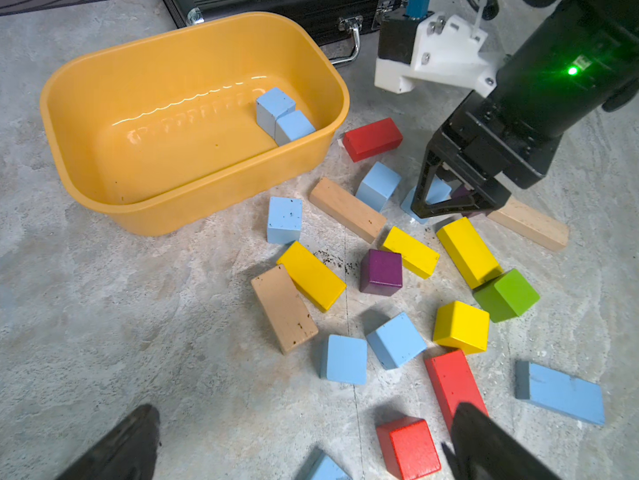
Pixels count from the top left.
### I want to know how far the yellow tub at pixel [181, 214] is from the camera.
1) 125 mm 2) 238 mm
2

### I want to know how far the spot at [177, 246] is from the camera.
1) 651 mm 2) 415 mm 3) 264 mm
3

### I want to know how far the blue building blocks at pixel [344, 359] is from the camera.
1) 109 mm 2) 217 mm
2

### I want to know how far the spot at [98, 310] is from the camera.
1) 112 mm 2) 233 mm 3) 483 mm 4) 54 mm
2

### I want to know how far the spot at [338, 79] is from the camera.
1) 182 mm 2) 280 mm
2

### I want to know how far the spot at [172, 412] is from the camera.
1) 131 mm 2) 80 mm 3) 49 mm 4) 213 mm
4

